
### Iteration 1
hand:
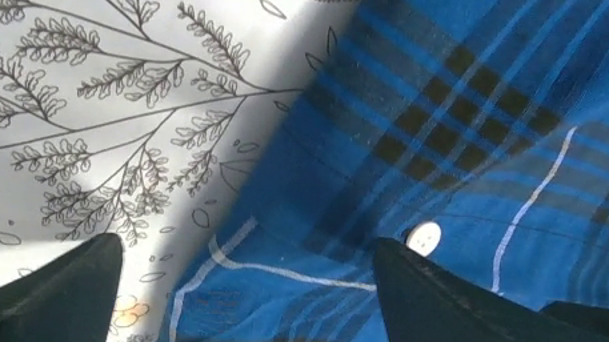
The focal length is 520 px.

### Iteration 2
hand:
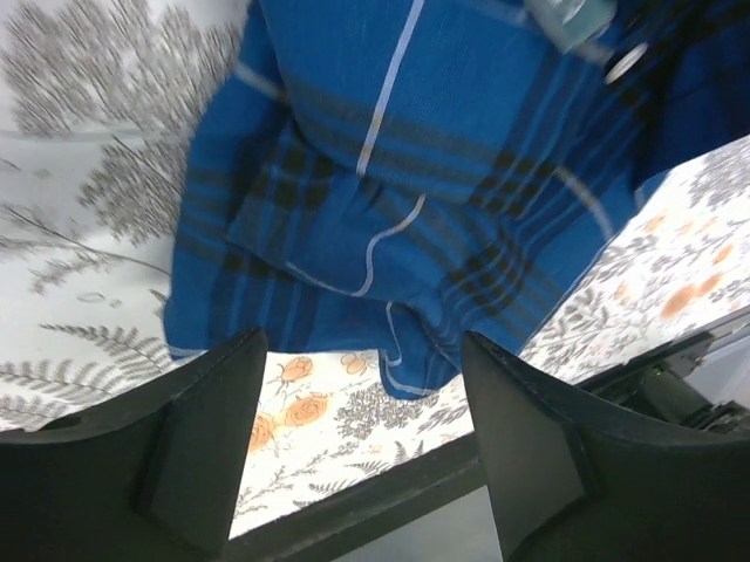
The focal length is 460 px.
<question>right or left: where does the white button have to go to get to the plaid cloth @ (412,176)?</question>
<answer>left</answer>
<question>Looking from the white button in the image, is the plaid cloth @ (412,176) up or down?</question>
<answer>down</answer>
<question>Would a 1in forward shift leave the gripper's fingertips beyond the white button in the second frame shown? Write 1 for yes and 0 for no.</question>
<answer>0</answer>
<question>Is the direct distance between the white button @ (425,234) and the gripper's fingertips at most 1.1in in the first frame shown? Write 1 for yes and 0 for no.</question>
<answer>0</answer>
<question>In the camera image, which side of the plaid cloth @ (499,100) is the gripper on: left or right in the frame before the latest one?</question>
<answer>left</answer>
